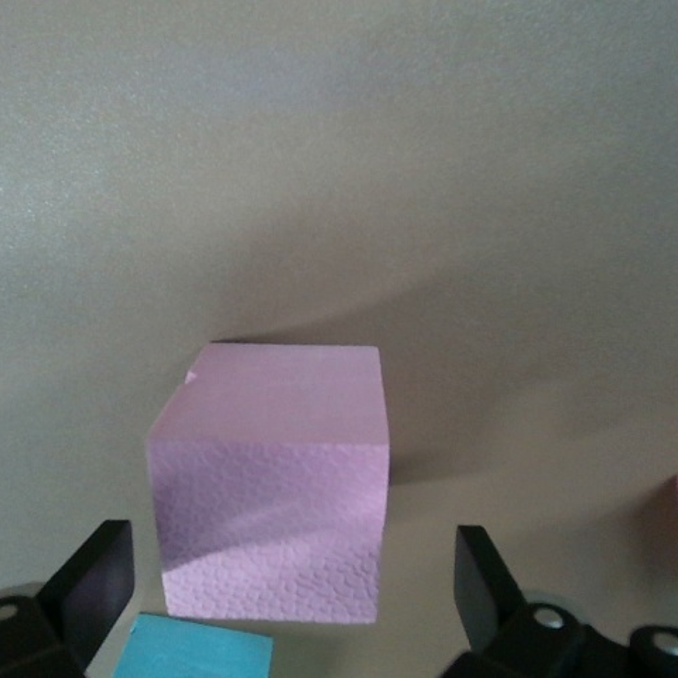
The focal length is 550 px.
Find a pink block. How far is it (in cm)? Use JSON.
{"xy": [266, 451], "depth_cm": 13.2}
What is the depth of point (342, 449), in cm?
13.1
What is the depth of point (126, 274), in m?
0.180
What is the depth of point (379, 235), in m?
0.172
